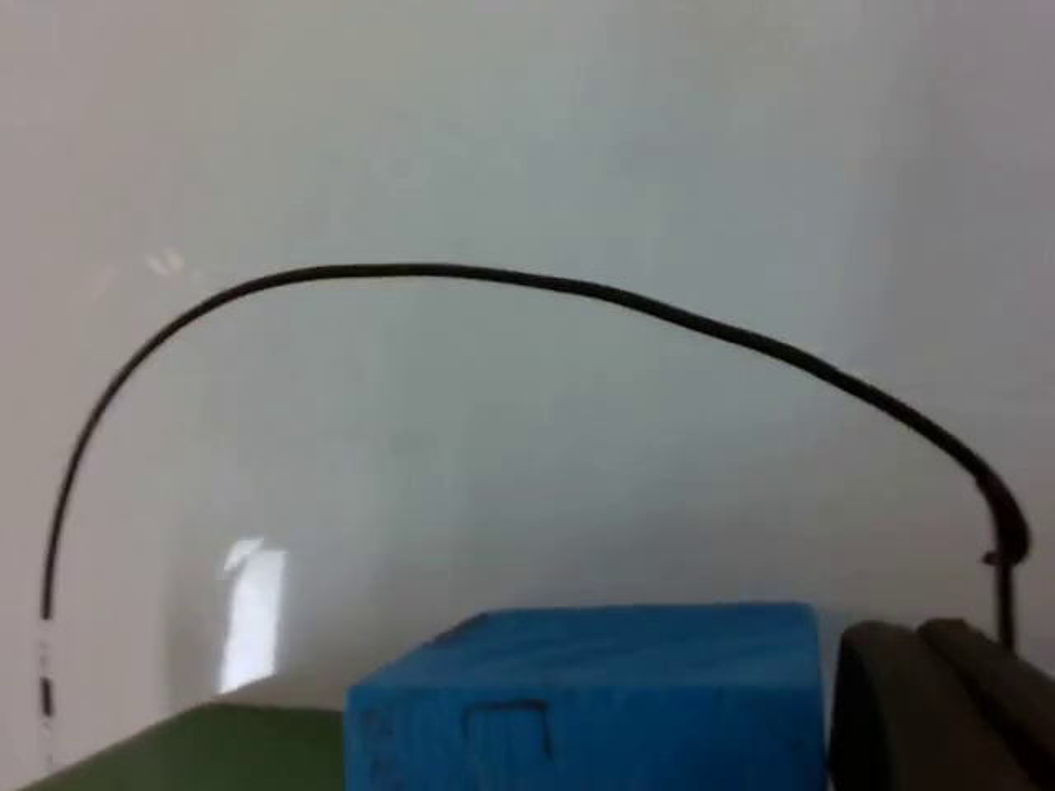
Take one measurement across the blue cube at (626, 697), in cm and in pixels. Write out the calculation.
Physical span: about 4.8 cm
Edges: (348, 697), (821, 697)
Span in pixels = 821 - 348 = 473 px
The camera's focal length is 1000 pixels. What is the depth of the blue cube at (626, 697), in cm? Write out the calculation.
Distance = focal length * physical span / span in pixels = 1000 * 4.8 / 473 = 10.1 cm
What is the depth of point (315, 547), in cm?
16.6
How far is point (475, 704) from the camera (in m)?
0.102
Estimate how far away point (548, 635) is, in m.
0.130
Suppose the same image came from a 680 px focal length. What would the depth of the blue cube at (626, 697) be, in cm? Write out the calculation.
Distance = focal length * physical span / span in pixels = 680 * 4.8 / 473 = 6.9 cm
